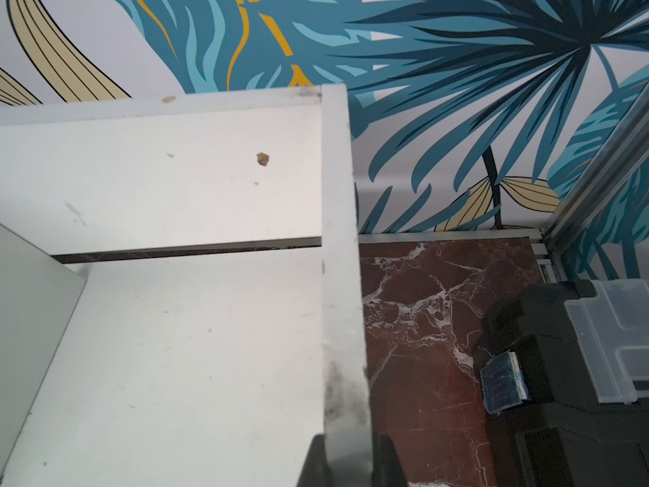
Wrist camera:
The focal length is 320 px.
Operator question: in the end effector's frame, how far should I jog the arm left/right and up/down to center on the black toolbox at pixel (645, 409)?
Go 21.7cm to the right and 10.4cm down.
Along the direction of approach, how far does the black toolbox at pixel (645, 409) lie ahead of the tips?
10.9cm from the fingertips.
